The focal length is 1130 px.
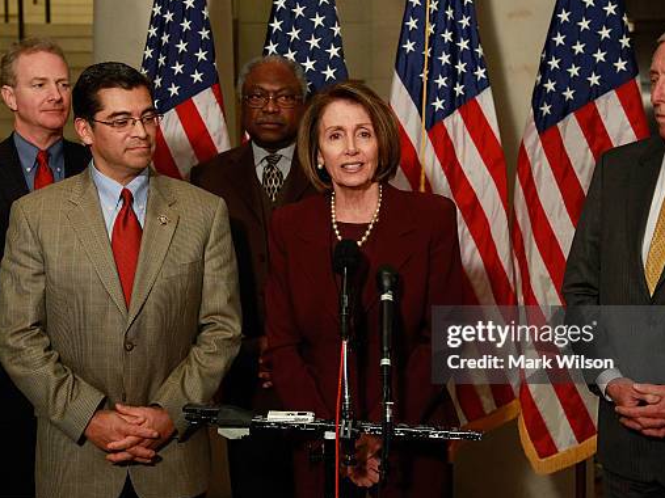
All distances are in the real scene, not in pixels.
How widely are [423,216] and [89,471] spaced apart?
1101mm

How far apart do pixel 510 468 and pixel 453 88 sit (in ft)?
5.57

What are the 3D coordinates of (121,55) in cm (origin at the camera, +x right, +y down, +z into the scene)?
(-90, -83, 489)

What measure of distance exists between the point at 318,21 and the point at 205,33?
0.47 metres

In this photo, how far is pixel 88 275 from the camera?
293cm

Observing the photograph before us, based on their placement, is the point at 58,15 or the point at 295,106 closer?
the point at 295,106

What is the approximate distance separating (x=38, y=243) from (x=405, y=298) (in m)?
0.97

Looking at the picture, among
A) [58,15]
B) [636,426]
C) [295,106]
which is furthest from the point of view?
[58,15]

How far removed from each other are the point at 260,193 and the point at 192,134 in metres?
0.81

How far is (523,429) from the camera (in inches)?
164

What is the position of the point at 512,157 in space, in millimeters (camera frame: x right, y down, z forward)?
(776, -394, 4887)

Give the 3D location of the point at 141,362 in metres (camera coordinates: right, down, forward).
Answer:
(-0.50, 0.30, 2.97)

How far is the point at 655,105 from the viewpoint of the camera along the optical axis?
2.94 meters

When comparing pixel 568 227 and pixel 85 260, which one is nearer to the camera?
pixel 85 260

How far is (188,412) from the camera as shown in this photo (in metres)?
2.57

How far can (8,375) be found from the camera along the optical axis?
330cm

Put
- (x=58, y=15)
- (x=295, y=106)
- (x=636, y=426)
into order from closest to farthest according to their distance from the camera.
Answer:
(x=636, y=426), (x=295, y=106), (x=58, y=15)

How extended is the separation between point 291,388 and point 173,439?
1.11 ft

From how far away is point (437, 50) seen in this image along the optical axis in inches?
167

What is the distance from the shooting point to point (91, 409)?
291 cm

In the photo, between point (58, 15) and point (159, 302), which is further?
point (58, 15)

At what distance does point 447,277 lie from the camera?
10.1 feet

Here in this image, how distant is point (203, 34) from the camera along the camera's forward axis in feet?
14.9
